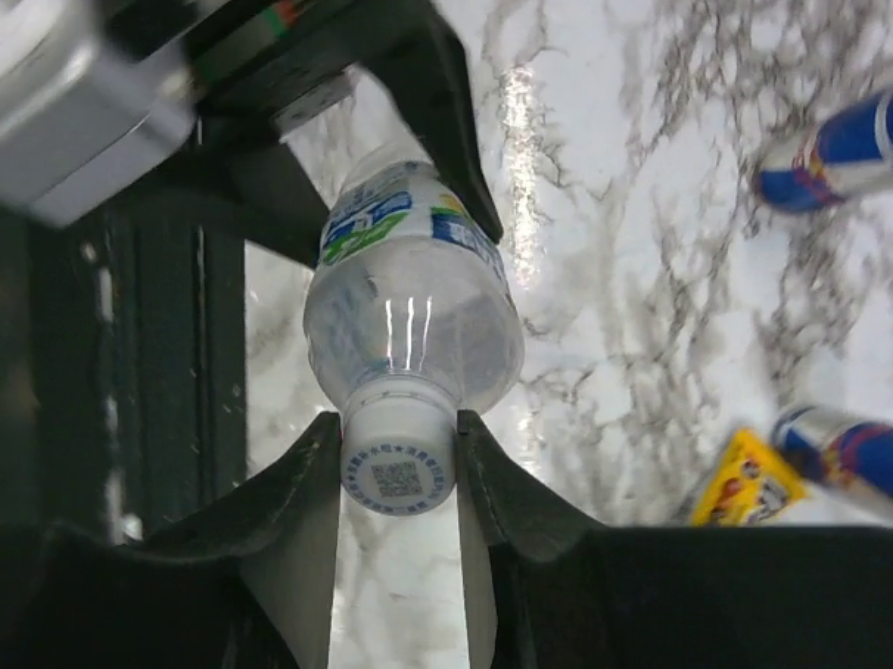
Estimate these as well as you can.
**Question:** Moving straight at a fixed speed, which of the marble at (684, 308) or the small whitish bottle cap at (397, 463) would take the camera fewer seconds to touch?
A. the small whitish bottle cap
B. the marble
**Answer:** A. the small whitish bottle cap

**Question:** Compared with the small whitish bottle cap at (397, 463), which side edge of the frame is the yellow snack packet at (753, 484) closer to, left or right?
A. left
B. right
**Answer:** B. right

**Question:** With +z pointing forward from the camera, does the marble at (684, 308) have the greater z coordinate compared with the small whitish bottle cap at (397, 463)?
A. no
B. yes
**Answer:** B. yes

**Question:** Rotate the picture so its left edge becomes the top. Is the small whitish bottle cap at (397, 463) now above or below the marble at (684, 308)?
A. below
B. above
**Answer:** B. above

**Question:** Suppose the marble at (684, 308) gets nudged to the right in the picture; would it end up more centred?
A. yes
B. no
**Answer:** B. no

